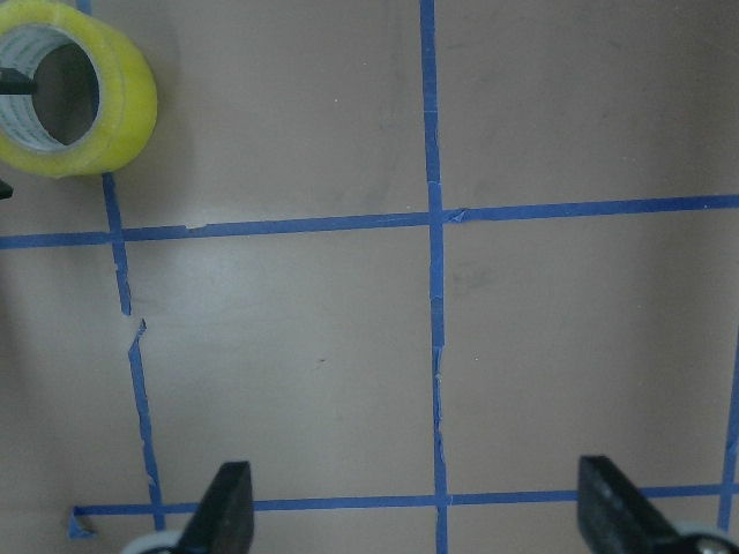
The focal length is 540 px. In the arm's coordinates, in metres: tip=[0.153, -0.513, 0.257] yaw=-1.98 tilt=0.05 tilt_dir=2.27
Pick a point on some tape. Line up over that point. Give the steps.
Tape: at (35, 25)
Going straight down, the gripper lands at: (397, 304)
Error right in the image ≈ -0.229 m
Error up in the image ≈ 0.197 m
Image right, in the arm's axes = (cos(yaw), sin(yaw)) = (cos(-1.98), sin(-1.98)) = (-0.398, -0.917)
Image up, in the arm's axes = (-sin(yaw), cos(yaw)) = (0.917, -0.398)
Move = error right × image right + error up × image up = -0.229 × (-0.398, -0.917) + 0.197 × (0.917, -0.398) = (0.272, 0.132) m
Goal = tip + move = (0.153, -0.513) + (0.272, 0.132) = (0.425, -0.381) m
Length of the move = √(0.272² + 0.132²) = 0.302 m
Lined up before moving (within 0.02 m)? 0.302 ≥ 0.02, so no
